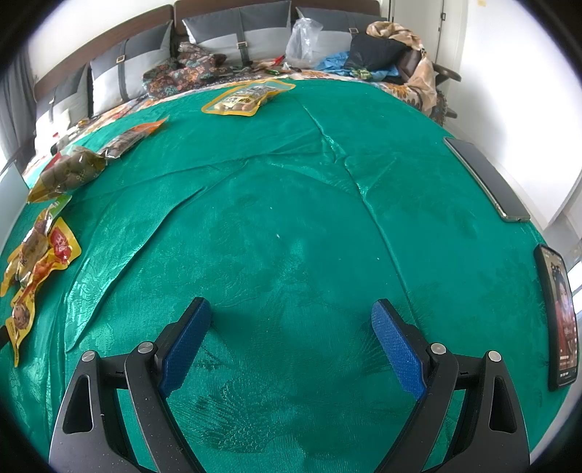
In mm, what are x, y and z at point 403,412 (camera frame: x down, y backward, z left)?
(88, -75, -59)

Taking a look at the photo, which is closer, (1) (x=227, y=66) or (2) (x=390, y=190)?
(2) (x=390, y=190)

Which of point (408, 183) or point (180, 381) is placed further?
point (408, 183)

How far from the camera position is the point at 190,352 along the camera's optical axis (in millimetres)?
81

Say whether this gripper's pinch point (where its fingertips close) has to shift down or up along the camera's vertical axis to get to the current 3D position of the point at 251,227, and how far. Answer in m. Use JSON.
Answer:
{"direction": "up", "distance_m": 0.044}

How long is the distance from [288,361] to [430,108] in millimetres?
1154

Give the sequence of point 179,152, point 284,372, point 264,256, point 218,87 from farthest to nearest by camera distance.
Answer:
point 218,87 > point 179,152 > point 264,256 > point 284,372

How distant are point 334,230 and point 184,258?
0.101 meters

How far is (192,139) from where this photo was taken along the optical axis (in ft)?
0.776

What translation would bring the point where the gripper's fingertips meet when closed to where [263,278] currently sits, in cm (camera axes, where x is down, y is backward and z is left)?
(-1.4, 0.4, 1.5)

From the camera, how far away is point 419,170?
7.62 inches

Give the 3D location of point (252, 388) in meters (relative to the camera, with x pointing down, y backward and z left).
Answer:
(0.072, -0.089, 0.017)

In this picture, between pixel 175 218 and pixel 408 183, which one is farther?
pixel 408 183

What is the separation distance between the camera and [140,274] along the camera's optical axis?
0.126 meters

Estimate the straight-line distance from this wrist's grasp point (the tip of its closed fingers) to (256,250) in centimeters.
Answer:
3.7

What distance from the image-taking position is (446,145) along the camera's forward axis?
0.236 m

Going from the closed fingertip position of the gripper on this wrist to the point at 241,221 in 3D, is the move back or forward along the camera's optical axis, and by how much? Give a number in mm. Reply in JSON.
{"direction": "forward", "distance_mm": 23}

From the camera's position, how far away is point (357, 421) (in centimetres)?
7.6

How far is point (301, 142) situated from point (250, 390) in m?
0.219

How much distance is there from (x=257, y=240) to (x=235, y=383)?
8.7 cm

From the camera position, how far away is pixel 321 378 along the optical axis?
3.60 inches

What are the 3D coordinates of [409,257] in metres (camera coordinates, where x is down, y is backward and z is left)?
(0.013, -0.132, -0.080)

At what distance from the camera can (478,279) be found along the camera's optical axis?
118 millimetres

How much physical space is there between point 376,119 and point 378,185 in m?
0.164

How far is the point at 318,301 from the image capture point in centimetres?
11.7

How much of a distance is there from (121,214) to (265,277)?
0.151 metres

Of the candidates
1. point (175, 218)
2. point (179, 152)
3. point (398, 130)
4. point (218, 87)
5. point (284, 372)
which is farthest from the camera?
point (218, 87)
